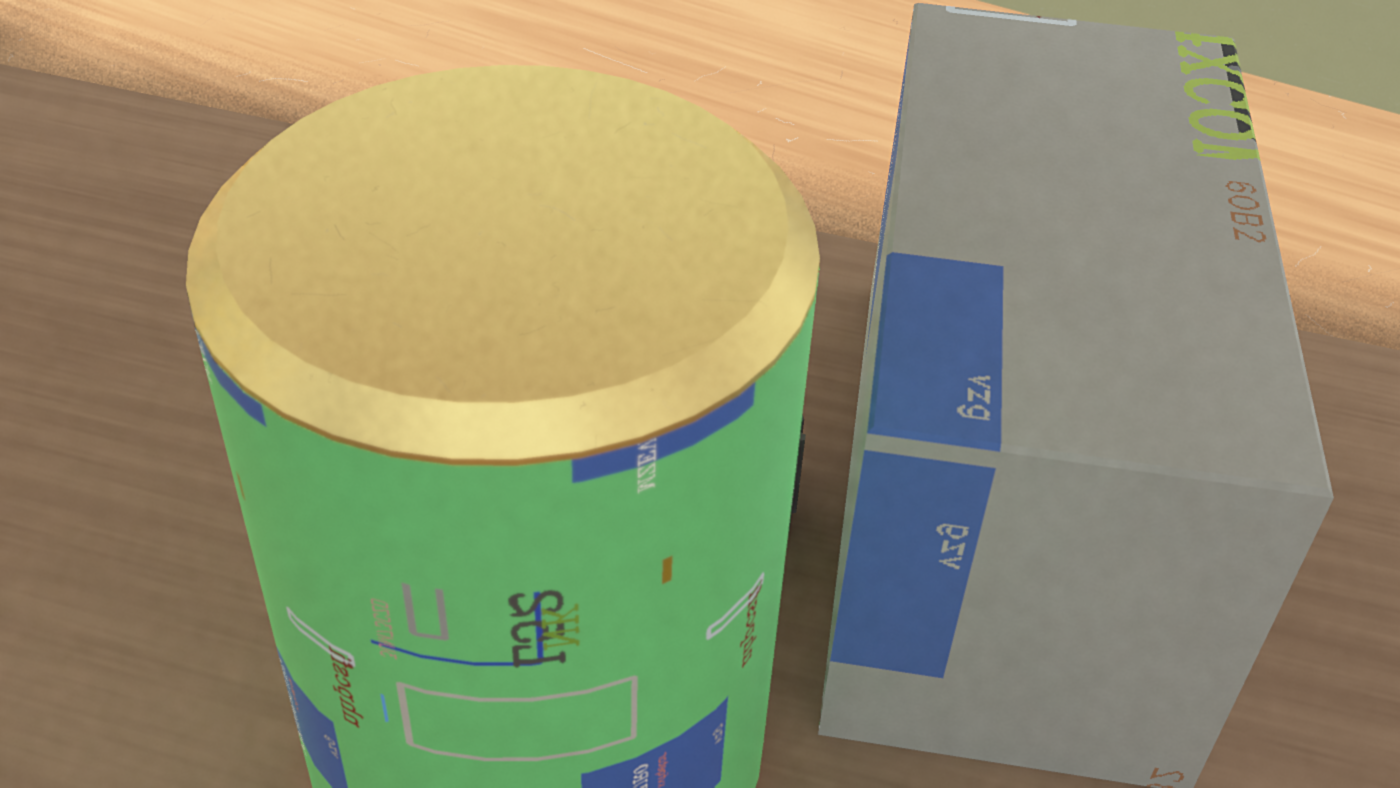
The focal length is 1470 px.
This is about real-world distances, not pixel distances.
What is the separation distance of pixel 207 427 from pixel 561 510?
0.168 metres

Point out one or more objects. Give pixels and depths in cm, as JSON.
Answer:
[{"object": "can", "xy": [514, 426], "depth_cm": 14.8}]

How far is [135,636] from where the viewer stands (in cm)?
26.0

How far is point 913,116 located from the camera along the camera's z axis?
0.851ft

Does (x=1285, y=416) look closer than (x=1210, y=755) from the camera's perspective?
Yes

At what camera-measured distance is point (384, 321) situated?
0.157 meters

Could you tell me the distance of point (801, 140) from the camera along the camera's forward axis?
403 mm

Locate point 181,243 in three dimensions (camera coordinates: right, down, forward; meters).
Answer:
(-0.121, -0.035, 0.343)

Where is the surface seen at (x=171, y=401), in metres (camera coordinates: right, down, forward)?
(-0.109, 0.002, 0.304)

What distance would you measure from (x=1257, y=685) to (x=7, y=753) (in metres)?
0.214

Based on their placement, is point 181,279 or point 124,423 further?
point 181,279

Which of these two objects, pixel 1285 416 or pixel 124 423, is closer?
pixel 1285 416

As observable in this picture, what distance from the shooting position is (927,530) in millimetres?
212

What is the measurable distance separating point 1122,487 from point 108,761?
0.167 m

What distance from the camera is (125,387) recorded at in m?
0.307

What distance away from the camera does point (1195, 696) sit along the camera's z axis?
22.7cm

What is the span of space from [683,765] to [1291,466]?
0.092m

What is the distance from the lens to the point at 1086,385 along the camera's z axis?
20.9cm
